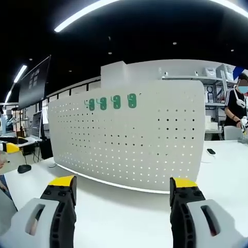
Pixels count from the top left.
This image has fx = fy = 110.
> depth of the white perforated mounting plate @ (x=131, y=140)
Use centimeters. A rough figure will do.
34 centimeters.
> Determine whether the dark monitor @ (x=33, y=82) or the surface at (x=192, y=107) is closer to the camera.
The surface at (x=192, y=107).
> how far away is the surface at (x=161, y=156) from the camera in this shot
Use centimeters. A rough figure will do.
31 centimeters.
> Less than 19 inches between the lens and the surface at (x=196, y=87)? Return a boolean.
True
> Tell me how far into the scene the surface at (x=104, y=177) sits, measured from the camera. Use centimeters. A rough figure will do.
40 centimeters.
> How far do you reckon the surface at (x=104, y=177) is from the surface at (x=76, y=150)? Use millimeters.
171 millimeters.
